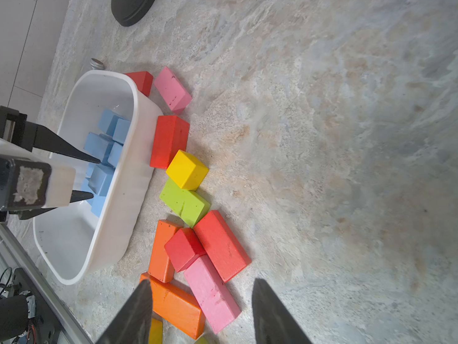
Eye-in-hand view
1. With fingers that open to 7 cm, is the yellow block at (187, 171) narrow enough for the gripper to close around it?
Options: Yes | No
Yes
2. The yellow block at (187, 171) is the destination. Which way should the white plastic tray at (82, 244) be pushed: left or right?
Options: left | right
right
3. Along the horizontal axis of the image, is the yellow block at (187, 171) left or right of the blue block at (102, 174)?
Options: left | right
right
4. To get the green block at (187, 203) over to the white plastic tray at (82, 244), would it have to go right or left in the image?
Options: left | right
left
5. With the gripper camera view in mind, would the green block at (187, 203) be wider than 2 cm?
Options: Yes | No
Yes
